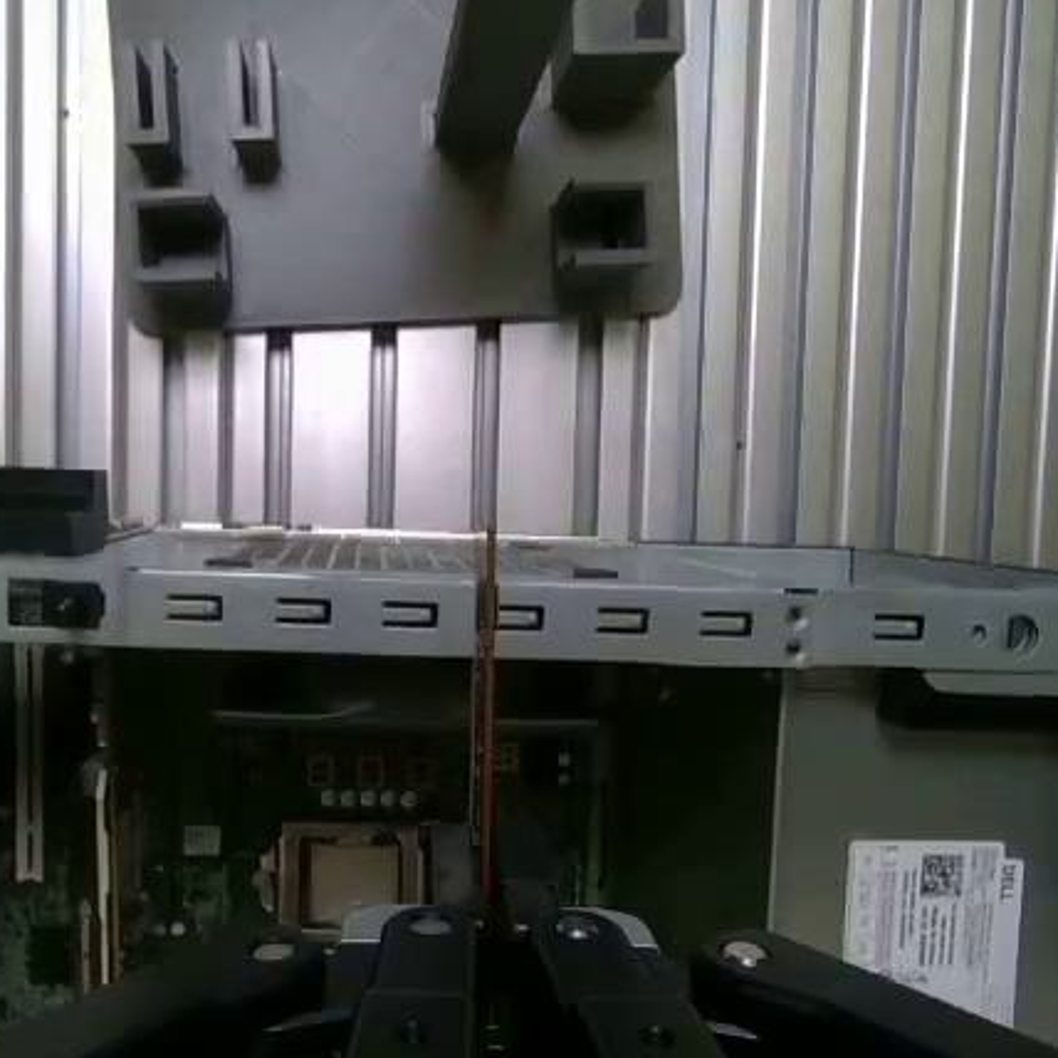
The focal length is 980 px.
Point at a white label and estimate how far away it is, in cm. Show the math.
Position in the image: (930, 905)
Edge pixels: (847, 925), (1017, 935)
Apparent size = √((1017 - 847)² + (935 - 925)²) = 170 px
Actual size ≈ 4.2 cm
Distance from the camera = focal length · actual size / apparent size = 980 · 4.2 / 170 = 24.2 cm
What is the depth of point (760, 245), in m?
0.367
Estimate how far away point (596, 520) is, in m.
0.371
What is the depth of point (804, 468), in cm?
37.3
